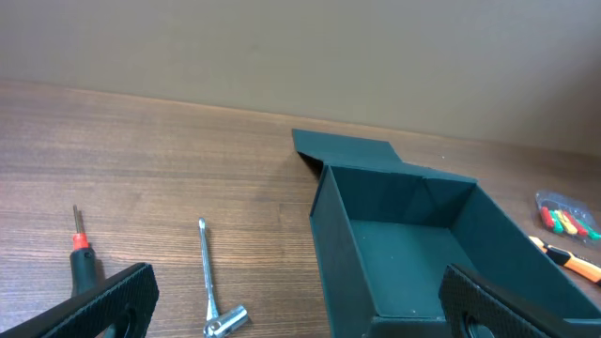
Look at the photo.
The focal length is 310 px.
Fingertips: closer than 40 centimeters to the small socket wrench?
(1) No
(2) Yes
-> (2) Yes
